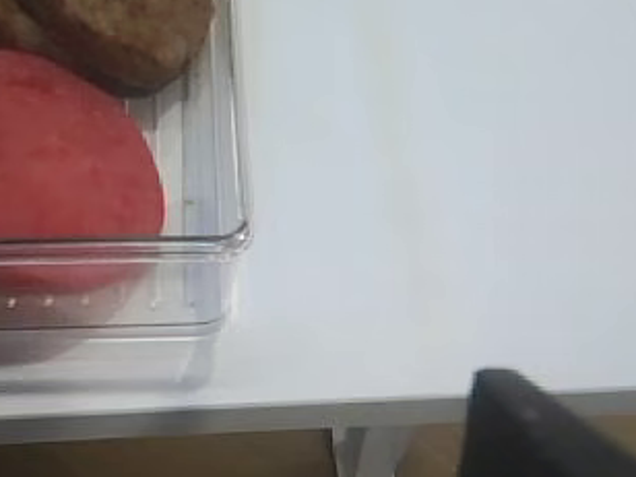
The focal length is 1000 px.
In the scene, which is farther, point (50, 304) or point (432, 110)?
point (432, 110)

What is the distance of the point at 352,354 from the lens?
0.320m

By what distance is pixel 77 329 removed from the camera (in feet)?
1.000

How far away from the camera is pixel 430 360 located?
32.2 cm

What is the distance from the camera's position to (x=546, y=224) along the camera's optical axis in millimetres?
358

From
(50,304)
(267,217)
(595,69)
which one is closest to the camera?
(50,304)

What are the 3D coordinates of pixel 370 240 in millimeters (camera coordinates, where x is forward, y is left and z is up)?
(345, -18, -1)

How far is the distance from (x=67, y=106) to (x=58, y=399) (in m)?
0.091

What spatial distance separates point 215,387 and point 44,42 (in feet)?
0.412

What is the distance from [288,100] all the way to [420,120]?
0.050 m

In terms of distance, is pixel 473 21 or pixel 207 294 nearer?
pixel 207 294

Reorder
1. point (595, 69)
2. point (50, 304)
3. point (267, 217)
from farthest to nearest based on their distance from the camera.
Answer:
point (595, 69) > point (267, 217) > point (50, 304)

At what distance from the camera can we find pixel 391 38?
1.326ft

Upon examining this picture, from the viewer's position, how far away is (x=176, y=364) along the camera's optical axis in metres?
0.310

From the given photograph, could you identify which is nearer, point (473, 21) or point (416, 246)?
point (416, 246)

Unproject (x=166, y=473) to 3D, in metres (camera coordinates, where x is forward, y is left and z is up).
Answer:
(1.094, 0.166, -0.258)

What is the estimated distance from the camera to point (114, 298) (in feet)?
0.991

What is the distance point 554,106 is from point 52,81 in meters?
0.189

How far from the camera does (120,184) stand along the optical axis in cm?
31.1

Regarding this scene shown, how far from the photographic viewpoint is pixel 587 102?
1.294 feet

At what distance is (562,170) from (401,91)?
0.215ft

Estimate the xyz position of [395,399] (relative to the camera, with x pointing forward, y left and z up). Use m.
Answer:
(0.314, -0.024, -0.050)

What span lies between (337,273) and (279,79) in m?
0.090
